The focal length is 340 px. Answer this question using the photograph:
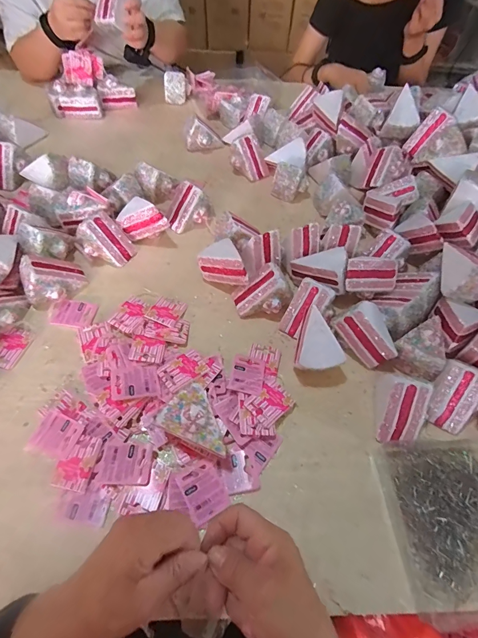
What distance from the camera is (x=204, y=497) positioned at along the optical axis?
39.5 centimetres

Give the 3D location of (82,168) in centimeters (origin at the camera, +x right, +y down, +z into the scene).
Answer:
(-30.8, -29.7, 66.4)

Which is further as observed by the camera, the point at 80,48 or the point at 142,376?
the point at 80,48

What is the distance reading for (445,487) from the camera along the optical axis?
1.374 ft

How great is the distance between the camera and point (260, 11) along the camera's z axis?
2006 millimetres

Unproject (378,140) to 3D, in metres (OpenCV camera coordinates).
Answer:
(0.313, -0.400, 0.759)

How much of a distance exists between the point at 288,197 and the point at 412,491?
56.9 centimetres

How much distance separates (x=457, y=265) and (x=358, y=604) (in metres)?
0.45

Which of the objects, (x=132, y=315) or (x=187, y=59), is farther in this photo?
(x=187, y=59)

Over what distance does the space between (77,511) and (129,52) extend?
1.09 metres

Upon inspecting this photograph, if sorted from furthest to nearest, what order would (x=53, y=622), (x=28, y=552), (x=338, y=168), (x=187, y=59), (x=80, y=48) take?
(x=187, y=59), (x=80, y=48), (x=338, y=168), (x=28, y=552), (x=53, y=622)

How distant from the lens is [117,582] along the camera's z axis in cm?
23.8

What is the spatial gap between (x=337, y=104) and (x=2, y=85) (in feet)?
2.91

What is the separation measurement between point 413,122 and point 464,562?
0.78 meters

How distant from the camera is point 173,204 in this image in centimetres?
65.4

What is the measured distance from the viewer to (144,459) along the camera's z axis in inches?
16.23

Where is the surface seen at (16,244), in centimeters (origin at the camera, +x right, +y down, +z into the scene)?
(-37.2, -12.4, 56.4)

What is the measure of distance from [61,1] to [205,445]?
1032mm

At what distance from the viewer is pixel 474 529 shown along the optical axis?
0.40m

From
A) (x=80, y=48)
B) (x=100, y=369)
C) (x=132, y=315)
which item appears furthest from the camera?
(x=80, y=48)

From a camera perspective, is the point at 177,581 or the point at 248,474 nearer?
the point at 177,581

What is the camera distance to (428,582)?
0.37 metres

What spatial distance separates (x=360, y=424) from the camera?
46.3 centimetres
